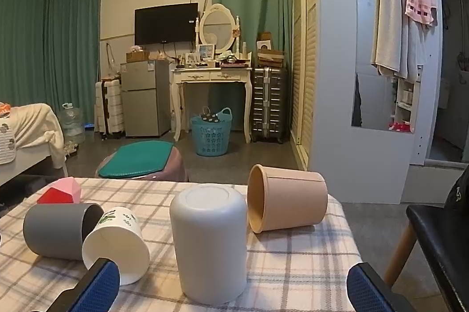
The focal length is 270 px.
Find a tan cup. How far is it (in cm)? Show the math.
Pixel: (283, 198)
Opposite edges: (286, 228), (288, 169)
Size in the image = sqrt((288 - 286)^2 + (228 - 169)^2) = 59 px
Physical size: about 7.4 cm
Depth = focal length * physical size / size in the image = 270 * 7.4 / 59 = 33.9 cm
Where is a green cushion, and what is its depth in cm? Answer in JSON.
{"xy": [135, 159], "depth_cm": 76.3}
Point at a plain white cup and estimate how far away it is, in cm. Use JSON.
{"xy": [115, 240], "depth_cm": 25.1}
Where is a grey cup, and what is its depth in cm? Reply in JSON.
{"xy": [56, 229], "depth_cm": 26.4}
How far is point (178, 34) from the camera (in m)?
2.592
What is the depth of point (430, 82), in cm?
115.1
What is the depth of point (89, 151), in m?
2.433
